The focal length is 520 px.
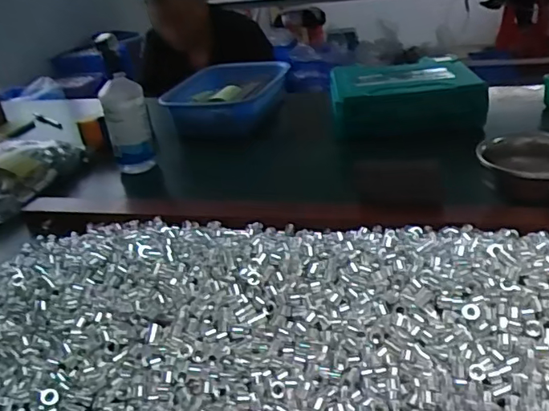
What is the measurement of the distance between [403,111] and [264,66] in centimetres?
39.2

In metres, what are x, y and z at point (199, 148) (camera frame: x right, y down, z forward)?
(-0.147, -0.112, 1.020)

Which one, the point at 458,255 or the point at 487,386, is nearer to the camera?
the point at 487,386

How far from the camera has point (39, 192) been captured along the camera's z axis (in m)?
0.788

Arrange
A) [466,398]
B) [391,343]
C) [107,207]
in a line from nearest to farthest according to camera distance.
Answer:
[466,398]
[391,343]
[107,207]

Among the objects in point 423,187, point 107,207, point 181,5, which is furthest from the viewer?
point 181,5

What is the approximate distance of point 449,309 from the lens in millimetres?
435

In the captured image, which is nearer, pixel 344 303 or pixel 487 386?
pixel 487 386

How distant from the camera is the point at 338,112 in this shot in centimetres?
86.3

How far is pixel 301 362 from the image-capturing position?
1.398 ft

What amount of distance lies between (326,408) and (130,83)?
62.6 centimetres

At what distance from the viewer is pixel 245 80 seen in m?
1.095

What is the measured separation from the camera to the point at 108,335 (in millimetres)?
454

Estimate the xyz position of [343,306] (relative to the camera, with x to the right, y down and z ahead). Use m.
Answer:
(0.060, 0.088, 0.457)

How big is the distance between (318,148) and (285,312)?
32.62 inches

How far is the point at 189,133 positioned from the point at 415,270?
25.82 inches

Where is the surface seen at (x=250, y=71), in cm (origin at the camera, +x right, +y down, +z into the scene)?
(-5.1, -29.0, 112.4)

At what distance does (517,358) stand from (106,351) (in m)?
0.333

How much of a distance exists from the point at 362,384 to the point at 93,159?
72.4 centimetres

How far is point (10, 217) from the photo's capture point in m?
0.751

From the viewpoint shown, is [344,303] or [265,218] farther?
[265,218]

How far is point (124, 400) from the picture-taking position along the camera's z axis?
419mm

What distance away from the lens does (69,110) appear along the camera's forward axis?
7.042 ft
